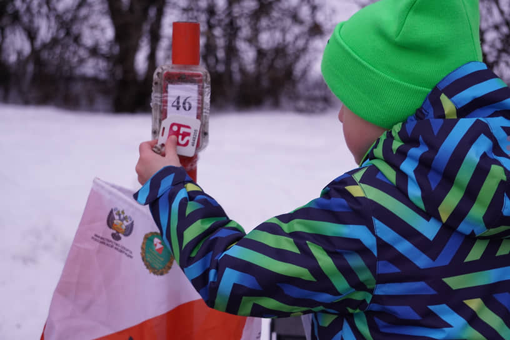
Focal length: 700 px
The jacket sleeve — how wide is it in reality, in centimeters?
12.1
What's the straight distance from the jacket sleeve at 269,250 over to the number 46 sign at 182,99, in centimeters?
28.2
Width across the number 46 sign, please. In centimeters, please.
4.5
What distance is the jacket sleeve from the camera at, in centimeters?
84.6
